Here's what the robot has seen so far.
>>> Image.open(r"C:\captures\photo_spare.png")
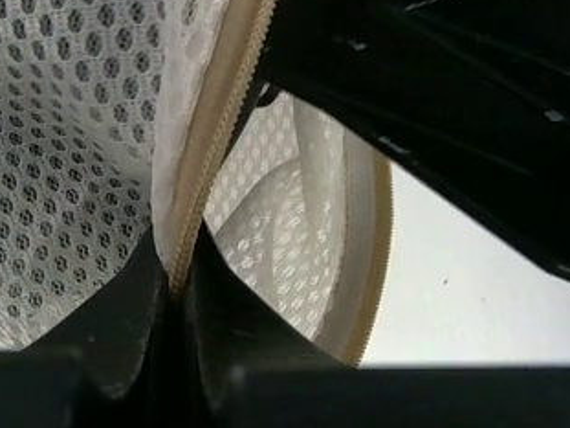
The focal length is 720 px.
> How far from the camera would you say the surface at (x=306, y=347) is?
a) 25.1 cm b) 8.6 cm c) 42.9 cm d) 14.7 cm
b
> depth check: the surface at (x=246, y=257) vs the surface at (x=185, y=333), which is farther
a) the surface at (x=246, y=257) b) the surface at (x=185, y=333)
a
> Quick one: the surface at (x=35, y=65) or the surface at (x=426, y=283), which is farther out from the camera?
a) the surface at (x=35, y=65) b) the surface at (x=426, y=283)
b
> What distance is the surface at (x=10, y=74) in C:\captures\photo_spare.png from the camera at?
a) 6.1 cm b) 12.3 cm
b
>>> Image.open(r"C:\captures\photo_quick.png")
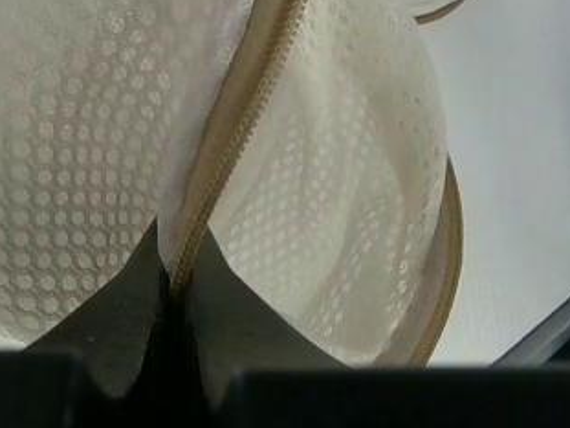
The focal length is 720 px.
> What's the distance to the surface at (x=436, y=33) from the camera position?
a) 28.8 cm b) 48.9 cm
a
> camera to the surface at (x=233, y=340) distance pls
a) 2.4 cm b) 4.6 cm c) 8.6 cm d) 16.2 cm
c
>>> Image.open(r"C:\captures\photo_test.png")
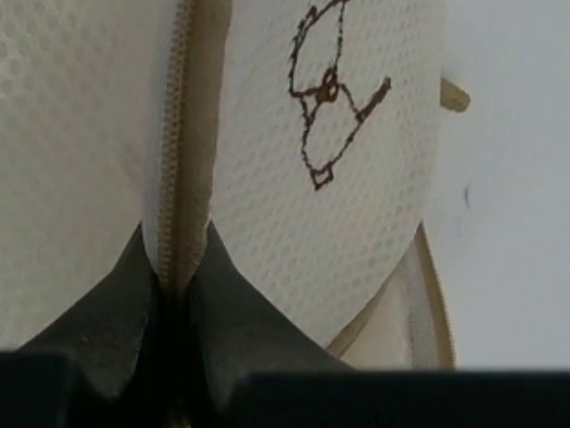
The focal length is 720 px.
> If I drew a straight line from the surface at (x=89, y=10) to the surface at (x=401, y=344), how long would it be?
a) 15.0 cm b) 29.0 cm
a
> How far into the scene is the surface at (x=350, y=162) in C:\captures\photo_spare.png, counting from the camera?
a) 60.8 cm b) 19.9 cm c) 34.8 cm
b
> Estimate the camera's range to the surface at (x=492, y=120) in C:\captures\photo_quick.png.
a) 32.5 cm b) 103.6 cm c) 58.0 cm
a
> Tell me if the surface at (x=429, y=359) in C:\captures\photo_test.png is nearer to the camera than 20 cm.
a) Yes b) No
b
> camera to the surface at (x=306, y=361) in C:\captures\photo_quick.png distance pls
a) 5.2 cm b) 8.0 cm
b
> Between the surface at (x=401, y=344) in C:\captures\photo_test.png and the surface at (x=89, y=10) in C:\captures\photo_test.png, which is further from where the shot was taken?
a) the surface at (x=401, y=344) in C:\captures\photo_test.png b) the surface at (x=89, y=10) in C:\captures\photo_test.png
a
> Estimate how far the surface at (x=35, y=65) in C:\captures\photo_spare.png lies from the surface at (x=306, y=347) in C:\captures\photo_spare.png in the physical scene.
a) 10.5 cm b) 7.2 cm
b
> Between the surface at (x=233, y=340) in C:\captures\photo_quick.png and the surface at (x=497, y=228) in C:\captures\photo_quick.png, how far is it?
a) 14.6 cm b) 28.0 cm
b
